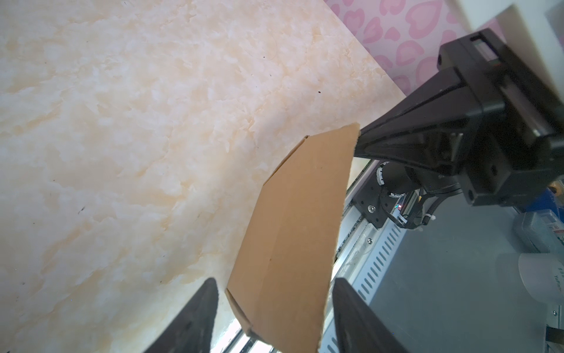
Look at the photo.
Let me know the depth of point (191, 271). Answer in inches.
About 10.0 in.
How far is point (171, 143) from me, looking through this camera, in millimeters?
I'd say 296 mm.
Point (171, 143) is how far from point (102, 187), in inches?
Roughly 3.9 in in a straight line.
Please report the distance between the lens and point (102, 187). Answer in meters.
0.250 m or so.
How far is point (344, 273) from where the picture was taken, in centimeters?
32.0 cm from the camera.
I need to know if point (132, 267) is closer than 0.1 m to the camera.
no
